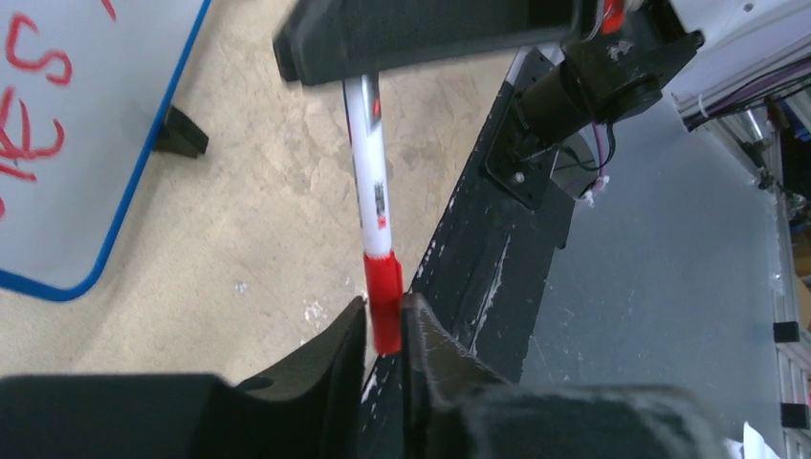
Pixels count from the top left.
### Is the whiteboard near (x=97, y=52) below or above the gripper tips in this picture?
above

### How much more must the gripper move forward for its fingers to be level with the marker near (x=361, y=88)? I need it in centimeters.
2.2 centimeters

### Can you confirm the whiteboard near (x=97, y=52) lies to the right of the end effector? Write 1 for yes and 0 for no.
0

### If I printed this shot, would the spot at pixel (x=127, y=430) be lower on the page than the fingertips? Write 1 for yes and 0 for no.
1

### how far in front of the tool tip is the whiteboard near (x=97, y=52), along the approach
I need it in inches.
3.7 inches

